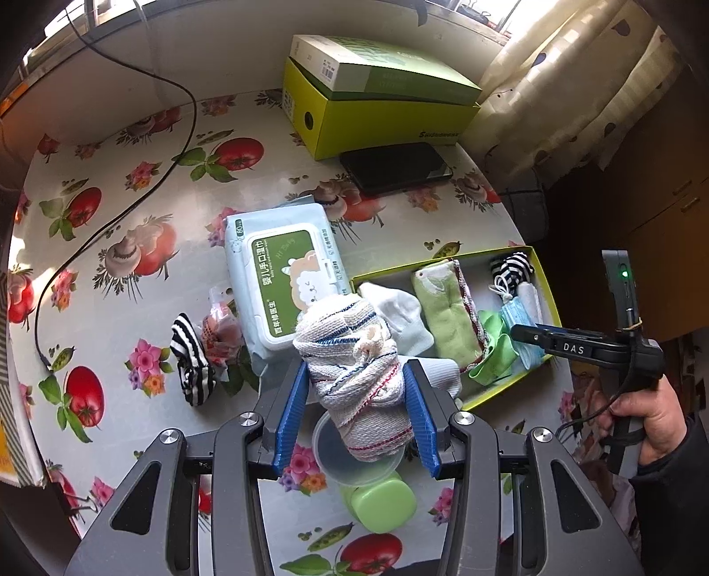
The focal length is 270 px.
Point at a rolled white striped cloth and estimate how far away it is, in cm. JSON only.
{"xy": [355, 355], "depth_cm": 11.2}
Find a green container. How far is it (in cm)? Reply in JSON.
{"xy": [381, 505], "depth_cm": 16.5}
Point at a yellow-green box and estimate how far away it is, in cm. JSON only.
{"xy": [543, 284], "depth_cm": 32.2}
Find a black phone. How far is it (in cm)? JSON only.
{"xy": [395, 169], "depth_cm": 34.0}
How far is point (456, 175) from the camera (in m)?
0.39
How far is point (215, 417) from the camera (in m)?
0.21
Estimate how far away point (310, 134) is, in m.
0.30
